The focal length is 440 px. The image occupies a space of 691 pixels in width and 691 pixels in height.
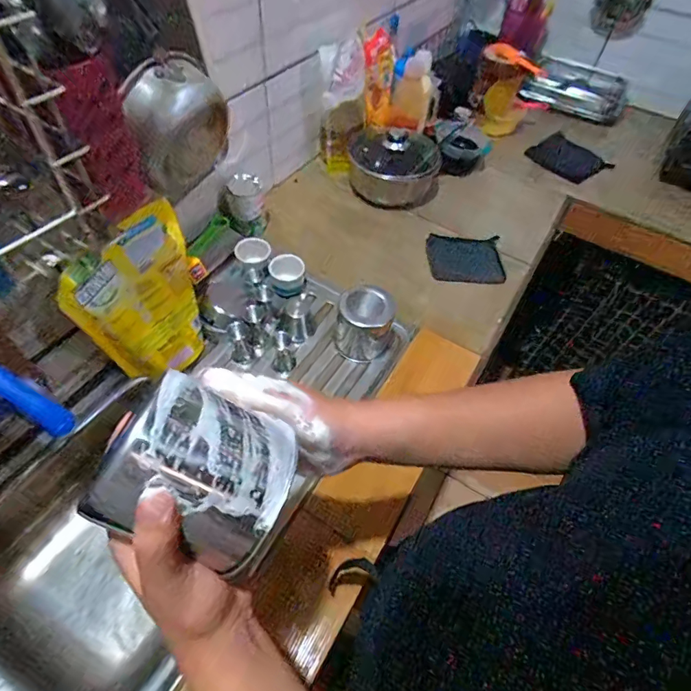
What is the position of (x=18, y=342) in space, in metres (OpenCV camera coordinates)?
(-0.491, -0.005, 0.663)

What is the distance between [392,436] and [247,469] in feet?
0.460

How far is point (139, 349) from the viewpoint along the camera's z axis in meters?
0.666

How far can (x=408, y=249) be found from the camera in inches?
42.88

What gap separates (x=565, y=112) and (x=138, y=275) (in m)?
1.274

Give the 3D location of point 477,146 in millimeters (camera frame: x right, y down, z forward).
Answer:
(338, -508, 1128)

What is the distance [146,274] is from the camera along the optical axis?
0.653 meters

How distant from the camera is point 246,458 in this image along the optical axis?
0.845 ft

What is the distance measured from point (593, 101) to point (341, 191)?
0.898 m

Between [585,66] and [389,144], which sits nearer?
[389,144]

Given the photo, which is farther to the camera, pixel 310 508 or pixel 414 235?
pixel 414 235

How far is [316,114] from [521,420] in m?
0.882

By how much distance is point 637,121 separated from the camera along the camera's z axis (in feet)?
4.452

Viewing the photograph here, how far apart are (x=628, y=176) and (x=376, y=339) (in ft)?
3.034

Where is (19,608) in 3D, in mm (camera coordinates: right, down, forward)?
(-412, 332, 558)

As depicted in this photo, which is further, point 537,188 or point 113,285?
point 537,188

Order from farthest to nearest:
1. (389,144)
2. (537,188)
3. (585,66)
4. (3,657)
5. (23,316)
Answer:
(585,66), (537,188), (389,144), (23,316), (3,657)

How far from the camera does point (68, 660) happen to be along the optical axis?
531mm

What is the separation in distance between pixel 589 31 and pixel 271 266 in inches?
46.04

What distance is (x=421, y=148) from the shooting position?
1039mm

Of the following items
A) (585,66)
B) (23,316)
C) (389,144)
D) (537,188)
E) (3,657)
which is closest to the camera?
(3,657)

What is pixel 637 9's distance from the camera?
1.176 m

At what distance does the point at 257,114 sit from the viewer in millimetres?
890
